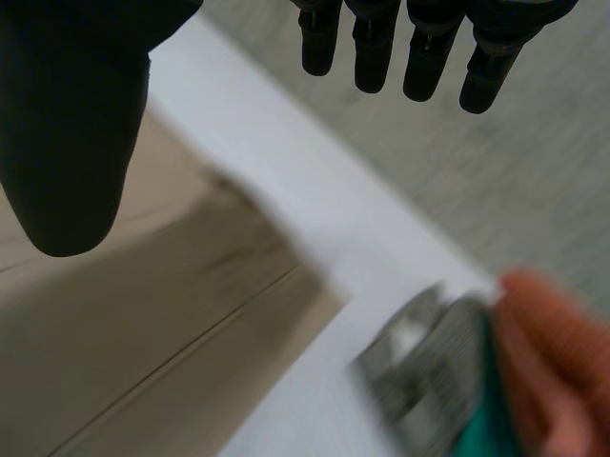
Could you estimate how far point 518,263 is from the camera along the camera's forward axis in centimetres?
60.3

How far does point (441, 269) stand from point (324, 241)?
0.21 m

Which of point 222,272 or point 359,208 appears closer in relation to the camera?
point 222,272

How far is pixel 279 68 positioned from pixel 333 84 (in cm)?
9.8

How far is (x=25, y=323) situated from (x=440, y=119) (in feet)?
1.84

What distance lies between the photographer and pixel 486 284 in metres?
0.57

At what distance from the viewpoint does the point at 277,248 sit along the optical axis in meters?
0.32

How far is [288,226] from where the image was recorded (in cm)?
35.2

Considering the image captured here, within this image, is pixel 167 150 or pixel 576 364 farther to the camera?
pixel 167 150

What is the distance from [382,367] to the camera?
0.27 m

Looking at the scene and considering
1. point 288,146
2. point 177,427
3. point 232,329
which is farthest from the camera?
point 288,146

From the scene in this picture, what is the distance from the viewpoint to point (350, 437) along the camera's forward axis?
23.5cm

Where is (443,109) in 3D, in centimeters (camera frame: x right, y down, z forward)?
(21.3, -17.4, 56.2)

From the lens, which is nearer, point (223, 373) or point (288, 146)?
point (223, 373)

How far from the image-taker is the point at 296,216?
1.219 ft

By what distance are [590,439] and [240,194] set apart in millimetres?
285

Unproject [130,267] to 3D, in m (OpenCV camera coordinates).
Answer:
(-0.103, 0.025, 0.224)

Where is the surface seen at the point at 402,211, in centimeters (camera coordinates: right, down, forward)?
(15.1, -2.0, 56.4)

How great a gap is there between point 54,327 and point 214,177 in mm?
185

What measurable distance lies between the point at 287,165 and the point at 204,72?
0.17 m

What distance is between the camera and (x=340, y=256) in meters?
0.37

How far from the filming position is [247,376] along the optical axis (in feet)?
0.73

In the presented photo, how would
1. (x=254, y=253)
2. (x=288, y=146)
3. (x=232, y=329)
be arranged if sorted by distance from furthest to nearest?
(x=288, y=146), (x=254, y=253), (x=232, y=329)
